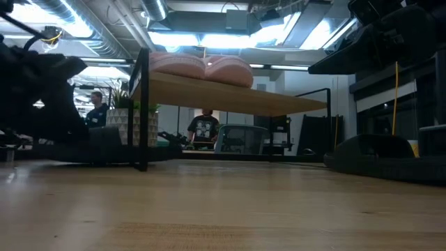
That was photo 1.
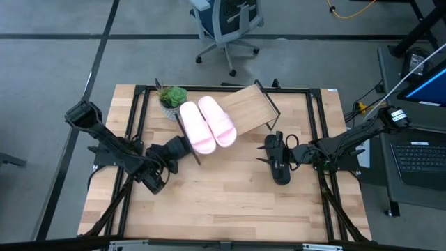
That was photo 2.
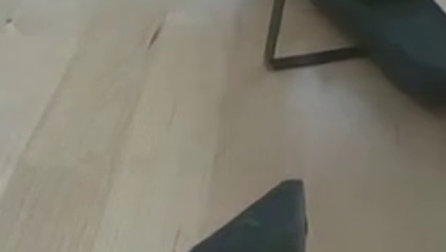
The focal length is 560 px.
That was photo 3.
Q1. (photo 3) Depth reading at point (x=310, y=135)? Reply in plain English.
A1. That's 33.7 cm.

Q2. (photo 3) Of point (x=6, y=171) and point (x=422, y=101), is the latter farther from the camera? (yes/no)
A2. Yes.

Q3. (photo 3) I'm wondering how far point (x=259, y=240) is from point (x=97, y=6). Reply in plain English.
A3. About 35.5 cm apart.

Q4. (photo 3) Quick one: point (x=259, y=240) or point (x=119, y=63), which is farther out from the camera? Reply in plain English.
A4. The more distant is point (x=119, y=63).

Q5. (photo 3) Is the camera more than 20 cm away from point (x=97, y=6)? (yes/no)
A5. Yes.

